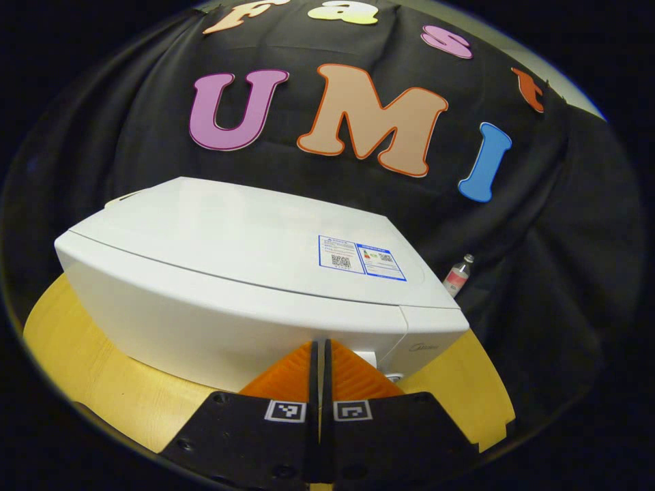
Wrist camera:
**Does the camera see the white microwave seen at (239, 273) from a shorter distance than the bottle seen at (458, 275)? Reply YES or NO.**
YES

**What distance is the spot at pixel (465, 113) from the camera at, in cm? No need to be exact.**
~41 centimeters

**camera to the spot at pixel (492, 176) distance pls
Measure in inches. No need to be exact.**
~19 inches

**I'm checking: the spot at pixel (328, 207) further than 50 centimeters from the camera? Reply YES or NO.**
NO

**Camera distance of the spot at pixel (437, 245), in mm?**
~606 millimeters

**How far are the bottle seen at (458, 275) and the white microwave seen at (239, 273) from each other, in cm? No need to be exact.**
~53 centimeters

